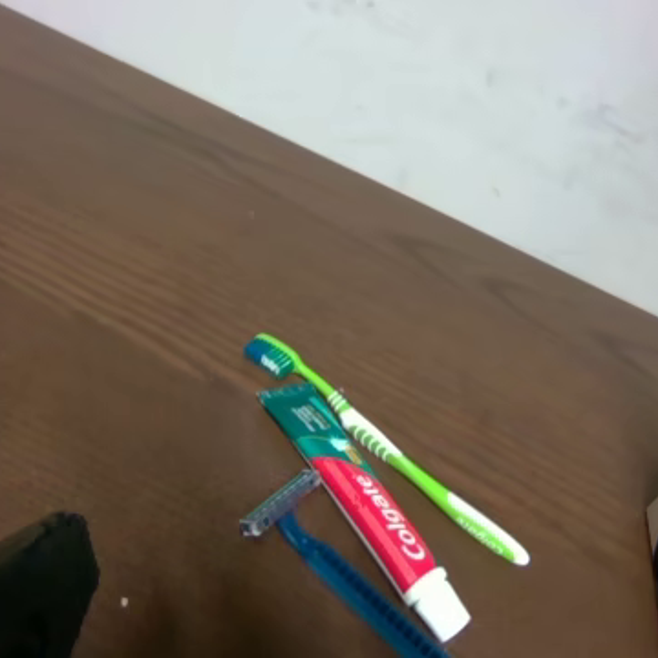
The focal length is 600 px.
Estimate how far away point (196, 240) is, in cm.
40.7
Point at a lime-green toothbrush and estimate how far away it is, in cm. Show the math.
Location: (269, 350)
Opposite edges: (252, 339), (529, 560)
Size in pixels = √((529 - 252)² + (560 - 339)²) = 354 px
True size ≈ 18.8 cm
Depth = focal length · true size / size in pixels = 600 · 18.8 / 354 = 31.9 cm
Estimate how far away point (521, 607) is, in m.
0.277
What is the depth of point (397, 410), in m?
0.351
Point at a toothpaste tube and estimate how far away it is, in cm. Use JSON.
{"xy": [293, 403], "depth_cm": 30.8}
